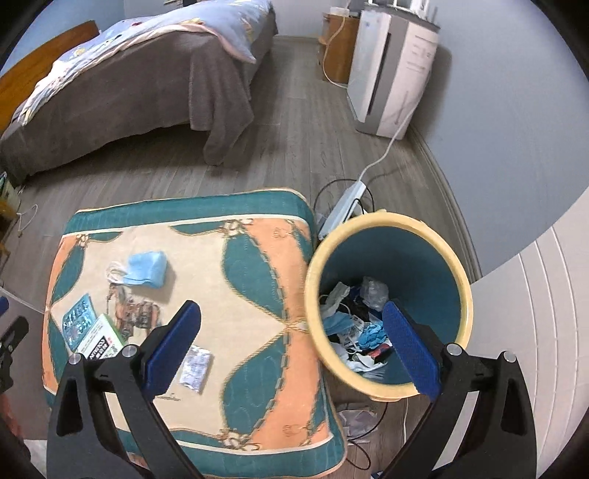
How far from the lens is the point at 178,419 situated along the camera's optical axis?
19.2cm

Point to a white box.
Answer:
(99,340)

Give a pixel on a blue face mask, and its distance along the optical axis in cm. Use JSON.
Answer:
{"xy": [145, 268], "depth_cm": 25.9}

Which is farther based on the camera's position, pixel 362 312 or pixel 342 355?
pixel 362 312

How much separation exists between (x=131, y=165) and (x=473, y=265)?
1293 millimetres

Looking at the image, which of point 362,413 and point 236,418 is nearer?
point 236,418

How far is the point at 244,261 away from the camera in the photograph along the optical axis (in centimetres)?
30.4

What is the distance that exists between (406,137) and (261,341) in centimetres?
106.9

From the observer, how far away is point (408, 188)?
729 mm

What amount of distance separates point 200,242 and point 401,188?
2.289 feet

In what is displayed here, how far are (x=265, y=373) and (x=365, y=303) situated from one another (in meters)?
0.263

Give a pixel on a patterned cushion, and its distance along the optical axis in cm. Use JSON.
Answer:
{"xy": [257, 368], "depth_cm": 23.4}

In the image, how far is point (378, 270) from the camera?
0.412m

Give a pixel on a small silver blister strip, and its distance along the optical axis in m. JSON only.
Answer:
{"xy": [194, 368], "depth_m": 0.225}

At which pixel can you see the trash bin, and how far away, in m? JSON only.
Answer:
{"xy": [459, 279], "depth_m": 0.273}

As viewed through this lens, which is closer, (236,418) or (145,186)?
(236,418)

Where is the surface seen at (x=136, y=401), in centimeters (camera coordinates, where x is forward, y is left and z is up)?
(3.9, 4.3, -4.4)

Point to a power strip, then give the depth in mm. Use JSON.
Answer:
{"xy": [342, 210], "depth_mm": 564}

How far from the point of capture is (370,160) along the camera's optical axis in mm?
789

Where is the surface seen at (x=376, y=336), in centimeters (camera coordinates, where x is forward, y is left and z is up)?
(39.9, -16.9, -18.9)

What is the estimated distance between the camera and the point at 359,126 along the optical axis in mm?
869

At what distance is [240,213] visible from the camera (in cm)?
33.5

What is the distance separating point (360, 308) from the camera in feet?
1.460
